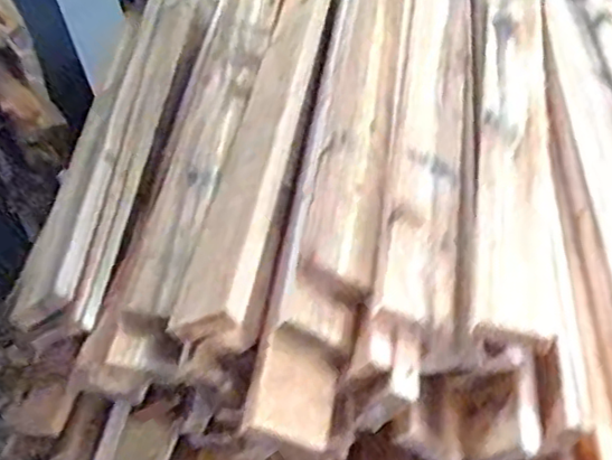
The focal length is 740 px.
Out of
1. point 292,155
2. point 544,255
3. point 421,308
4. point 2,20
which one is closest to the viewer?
point 421,308

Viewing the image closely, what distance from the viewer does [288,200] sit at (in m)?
0.58

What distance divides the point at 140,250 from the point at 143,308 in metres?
0.05

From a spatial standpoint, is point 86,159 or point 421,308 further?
point 86,159

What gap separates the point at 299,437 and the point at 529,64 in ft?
1.40

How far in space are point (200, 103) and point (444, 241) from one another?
26.1 centimetres

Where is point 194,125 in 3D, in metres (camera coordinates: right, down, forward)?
(-0.096, -0.089, 0.640)

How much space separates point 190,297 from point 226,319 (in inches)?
1.54

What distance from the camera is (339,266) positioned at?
1.642ft

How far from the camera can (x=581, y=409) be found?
466mm

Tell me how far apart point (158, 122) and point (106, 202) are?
120 millimetres

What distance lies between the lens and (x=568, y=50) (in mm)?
707

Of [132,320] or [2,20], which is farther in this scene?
[2,20]

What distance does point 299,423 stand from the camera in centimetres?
45.4

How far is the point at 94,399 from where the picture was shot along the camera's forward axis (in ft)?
1.89

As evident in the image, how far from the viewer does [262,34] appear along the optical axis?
72.1 cm

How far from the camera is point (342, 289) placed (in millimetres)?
495

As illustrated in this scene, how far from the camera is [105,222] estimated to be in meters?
0.56

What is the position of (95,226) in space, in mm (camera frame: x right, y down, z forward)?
(-155, -3, 559)

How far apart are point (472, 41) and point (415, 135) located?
185mm

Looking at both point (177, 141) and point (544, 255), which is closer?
point (544, 255)

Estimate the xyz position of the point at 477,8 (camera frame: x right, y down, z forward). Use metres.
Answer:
(0.182, -0.235, 0.778)

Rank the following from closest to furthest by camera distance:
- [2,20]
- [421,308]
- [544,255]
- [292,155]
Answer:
[421,308], [544,255], [292,155], [2,20]
